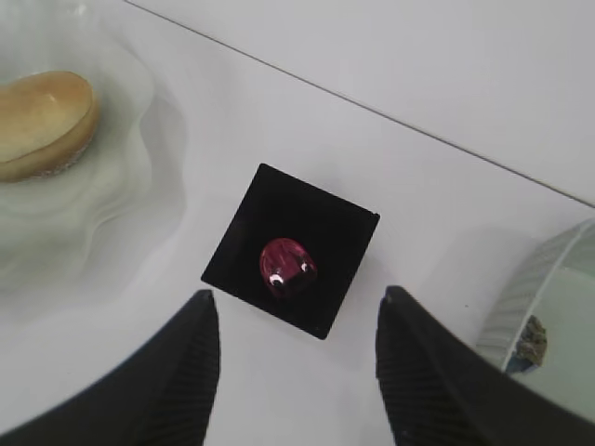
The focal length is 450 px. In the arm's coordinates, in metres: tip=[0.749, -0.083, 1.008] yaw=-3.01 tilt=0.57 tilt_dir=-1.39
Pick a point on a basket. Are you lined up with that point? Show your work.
Basket: pixel (548, 308)
Spot straight below the gripper: (297, 286)
Error right in the picture ≈ 0.181 m
Error up in the picture ≈ -0.020 m
Picture right, in the arm's axes = (cos(yaw), sin(yaw)) = (cos(-3.01), sin(-3.01)) = (-0.991, -0.131)
Picture up, in the arm's axes = (-sin(yaw), cos(yaw)) = (0.131, -0.991)
Move = error right × picture right + error up × picture up = 0.181 × (-0.991, -0.131) + (-0.020) × (0.131, -0.991) = (-0.182, -0.004) m
Goal = tip + move = (0.749, -0.083) + (-0.182, -0.004) = (0.567, -0.087) m
Length of the move = √((-0.182)² + (-0.004)²) = 0.182 m
Lined up (within 0.02 m)? 0.182 ≥ 0.02, so no
